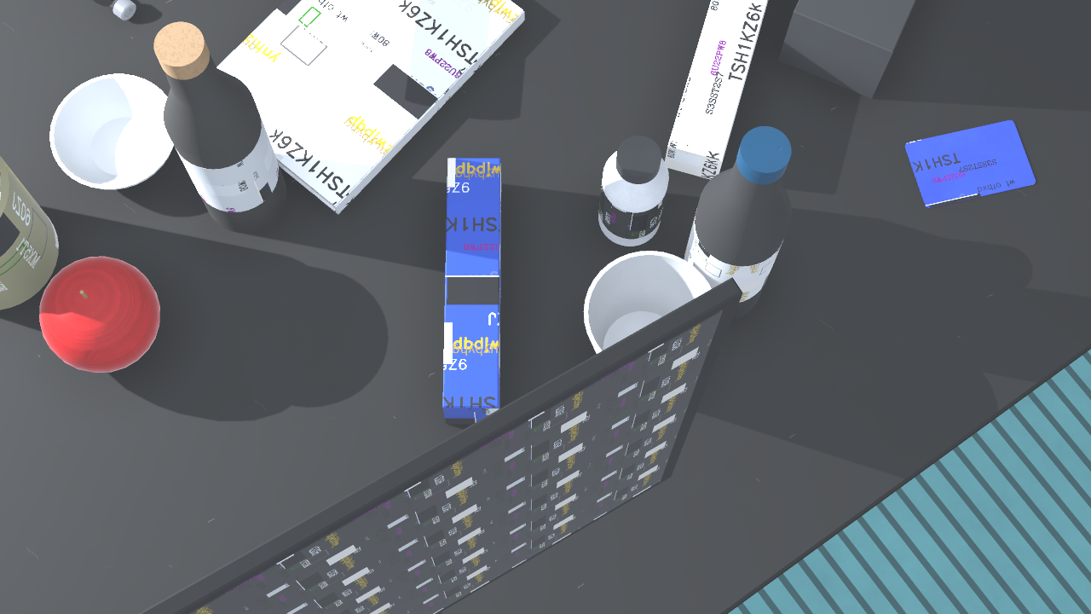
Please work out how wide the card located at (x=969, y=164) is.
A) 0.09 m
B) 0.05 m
B
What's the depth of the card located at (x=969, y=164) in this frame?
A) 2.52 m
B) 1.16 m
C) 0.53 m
B
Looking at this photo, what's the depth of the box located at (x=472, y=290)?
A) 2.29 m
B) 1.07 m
B
